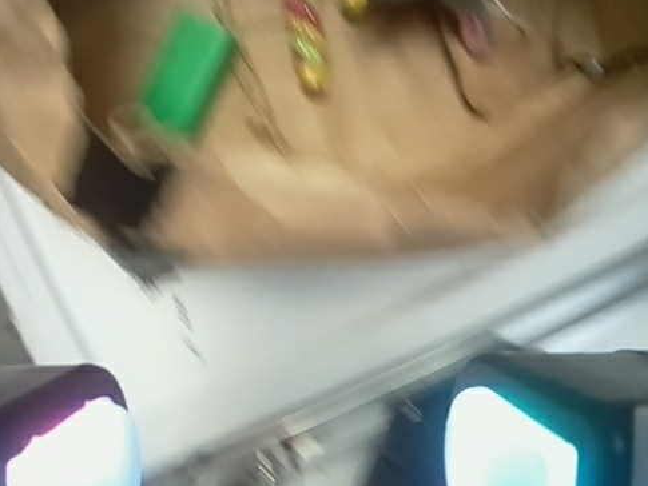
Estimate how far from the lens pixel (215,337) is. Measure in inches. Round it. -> 9 in, roughly.
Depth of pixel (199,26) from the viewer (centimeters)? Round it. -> Somewhere near 20 cm.
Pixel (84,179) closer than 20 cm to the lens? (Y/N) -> Y
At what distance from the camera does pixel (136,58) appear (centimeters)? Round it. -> Somewhere near 22 cm.
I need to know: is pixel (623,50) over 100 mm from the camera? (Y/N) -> Y
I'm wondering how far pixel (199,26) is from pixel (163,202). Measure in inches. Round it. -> Roughly 5 in.
